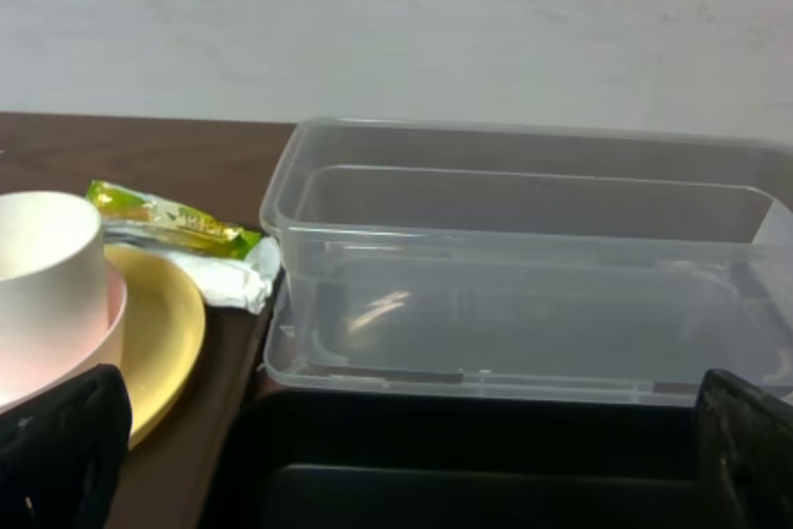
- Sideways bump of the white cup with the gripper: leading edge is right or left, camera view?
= left
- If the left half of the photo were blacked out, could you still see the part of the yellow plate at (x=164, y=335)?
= no
